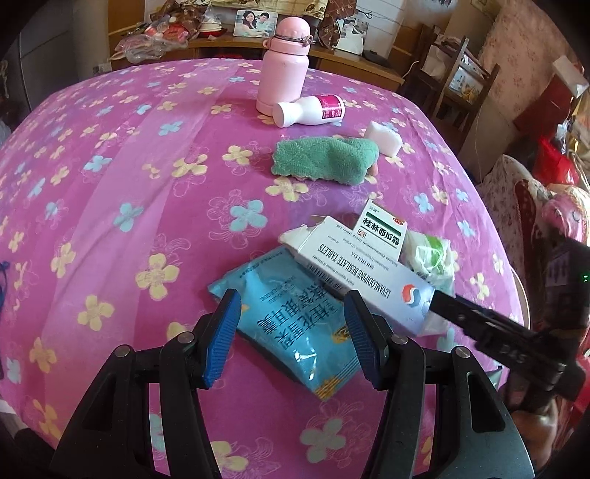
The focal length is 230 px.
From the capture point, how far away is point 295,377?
149mm

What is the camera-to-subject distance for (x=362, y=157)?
0.23m

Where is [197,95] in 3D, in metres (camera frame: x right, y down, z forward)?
(-0.178, -0.273, 0.337)

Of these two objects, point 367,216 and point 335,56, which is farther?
point 335,56

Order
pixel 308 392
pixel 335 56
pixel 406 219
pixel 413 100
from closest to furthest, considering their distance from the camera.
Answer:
pixel 308 392 → pixel 406 219 → pixel 335 56 → pixel 413 100

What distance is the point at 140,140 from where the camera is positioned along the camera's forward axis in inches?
9.84

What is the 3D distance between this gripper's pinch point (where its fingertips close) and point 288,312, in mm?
28

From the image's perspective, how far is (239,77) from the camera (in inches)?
16.19

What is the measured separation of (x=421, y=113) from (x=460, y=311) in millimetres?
669

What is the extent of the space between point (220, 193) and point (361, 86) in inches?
22.93

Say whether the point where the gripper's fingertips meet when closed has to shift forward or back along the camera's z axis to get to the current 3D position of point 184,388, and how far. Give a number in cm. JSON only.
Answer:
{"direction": "back", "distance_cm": 8.0}

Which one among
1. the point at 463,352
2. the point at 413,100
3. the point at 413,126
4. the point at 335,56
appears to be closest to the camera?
the point at 463,352

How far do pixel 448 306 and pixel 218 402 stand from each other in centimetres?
18.9

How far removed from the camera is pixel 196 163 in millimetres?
242

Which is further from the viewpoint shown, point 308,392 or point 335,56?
point 335,56

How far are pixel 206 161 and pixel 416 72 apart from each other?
1666 millimetres

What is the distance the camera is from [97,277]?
0.15m

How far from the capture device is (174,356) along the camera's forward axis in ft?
0.21

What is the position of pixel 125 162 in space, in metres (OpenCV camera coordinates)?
(-0.217, -0.103, 0.225)

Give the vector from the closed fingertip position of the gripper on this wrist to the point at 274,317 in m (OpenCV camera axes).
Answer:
(-0.012, 0.017, 0.019)

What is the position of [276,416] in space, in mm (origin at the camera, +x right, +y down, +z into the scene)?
(-12, 129, 131)

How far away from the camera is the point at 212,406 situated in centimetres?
12.5

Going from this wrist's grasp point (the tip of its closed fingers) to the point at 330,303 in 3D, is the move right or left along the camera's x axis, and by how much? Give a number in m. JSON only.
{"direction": "right", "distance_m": 0.028}

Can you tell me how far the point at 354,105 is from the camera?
0.42m

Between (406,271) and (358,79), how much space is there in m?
1.39

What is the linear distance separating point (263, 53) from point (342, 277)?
4.728 ft
